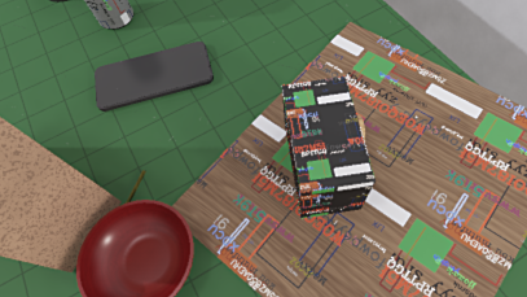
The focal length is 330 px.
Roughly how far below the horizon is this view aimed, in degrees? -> 60 deg
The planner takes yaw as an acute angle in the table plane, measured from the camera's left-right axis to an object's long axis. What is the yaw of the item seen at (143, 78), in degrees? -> 15 deg
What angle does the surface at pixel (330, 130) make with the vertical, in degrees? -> 90 deg
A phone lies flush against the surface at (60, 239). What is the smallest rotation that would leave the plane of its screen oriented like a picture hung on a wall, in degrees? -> 0 deg
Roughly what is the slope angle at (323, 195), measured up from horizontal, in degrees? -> 89 deg
